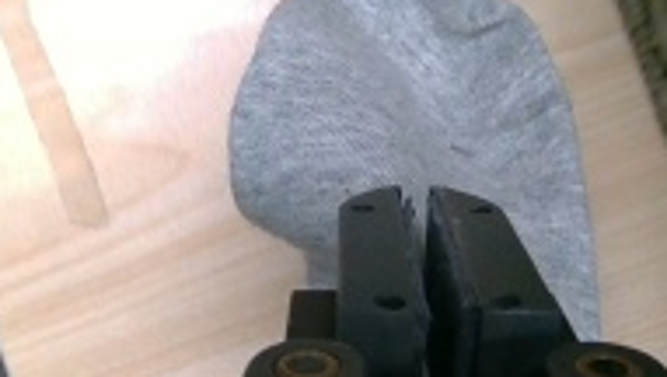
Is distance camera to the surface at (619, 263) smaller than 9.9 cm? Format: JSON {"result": false}
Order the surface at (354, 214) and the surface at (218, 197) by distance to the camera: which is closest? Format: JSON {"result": "surface at (354, 214)"}
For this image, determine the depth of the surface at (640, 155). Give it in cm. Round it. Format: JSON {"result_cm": 18}
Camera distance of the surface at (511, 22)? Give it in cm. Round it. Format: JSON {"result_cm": 18}
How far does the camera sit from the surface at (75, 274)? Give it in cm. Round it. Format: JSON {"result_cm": 19}
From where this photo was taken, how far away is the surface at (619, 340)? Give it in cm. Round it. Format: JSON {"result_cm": 18}
